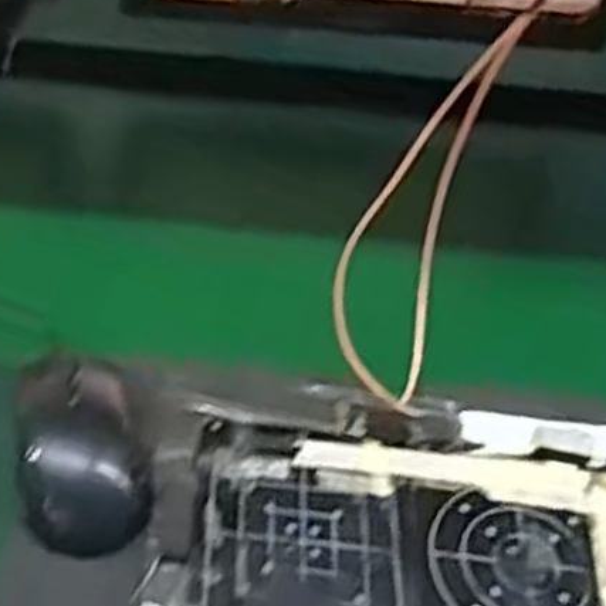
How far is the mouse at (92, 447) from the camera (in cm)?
49.4
